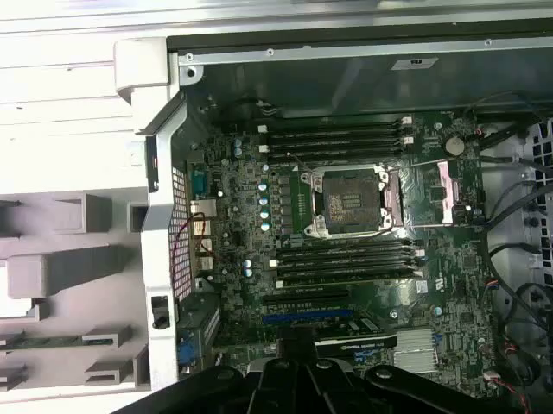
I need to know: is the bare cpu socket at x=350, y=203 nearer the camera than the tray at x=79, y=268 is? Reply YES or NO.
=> NO
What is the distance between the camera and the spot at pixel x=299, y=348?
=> 13.5 cm
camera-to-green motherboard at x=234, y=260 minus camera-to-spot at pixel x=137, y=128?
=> 14.1 cm
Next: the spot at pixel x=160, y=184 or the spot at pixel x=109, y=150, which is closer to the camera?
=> the spot at pixel x=160, y=184
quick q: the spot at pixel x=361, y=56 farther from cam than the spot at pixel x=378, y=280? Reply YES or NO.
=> NO
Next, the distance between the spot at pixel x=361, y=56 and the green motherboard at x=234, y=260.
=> 22.5 cm
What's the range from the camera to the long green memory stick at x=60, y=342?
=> 34.4 cm
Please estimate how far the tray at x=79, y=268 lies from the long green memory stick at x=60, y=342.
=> 12.6 cm
